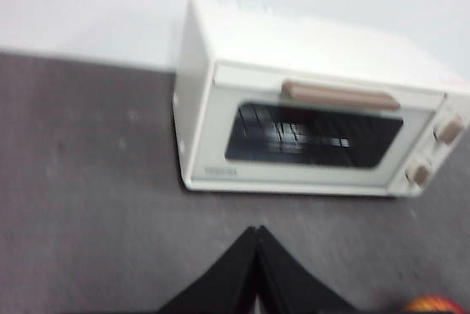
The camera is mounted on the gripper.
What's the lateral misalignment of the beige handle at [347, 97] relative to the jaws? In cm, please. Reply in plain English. Probably 9.8 centimeters right.
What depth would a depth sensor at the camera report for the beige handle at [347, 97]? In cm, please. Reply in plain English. Roughly 41.2 centimeters.
